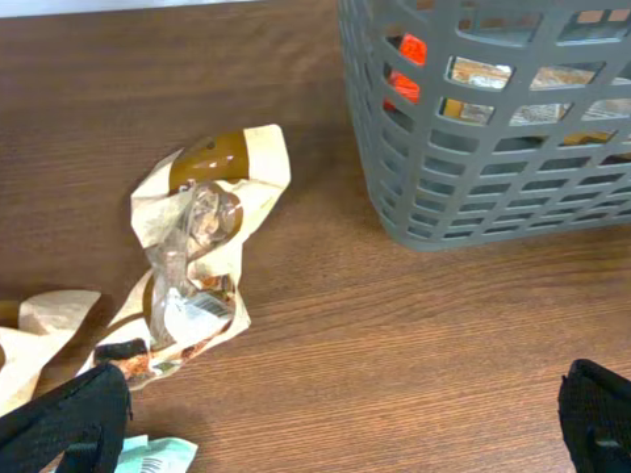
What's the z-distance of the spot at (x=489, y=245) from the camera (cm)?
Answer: approx. 35.7cm
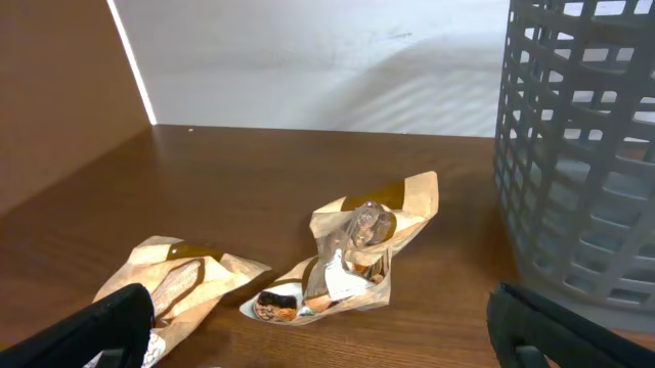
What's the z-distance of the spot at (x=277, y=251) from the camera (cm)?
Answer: approx. 36.6cm
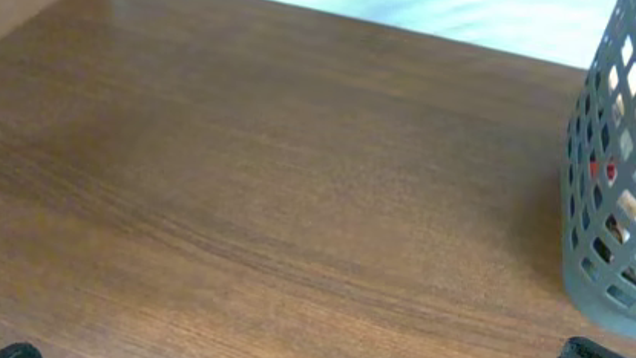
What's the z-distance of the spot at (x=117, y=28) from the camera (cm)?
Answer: approx. 62.2cm
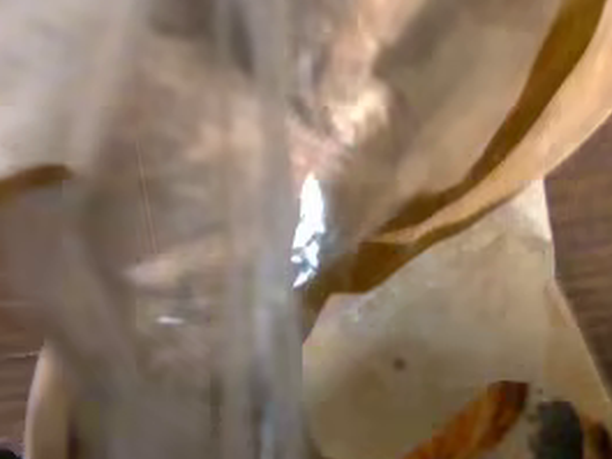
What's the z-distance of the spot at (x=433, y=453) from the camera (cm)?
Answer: approx. 7.1cm
